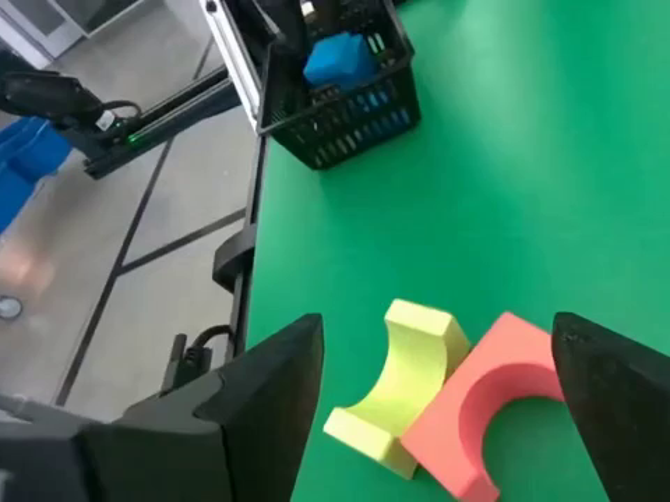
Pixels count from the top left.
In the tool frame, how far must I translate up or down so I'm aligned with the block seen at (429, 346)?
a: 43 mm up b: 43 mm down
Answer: b
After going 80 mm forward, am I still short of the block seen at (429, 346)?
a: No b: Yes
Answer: a
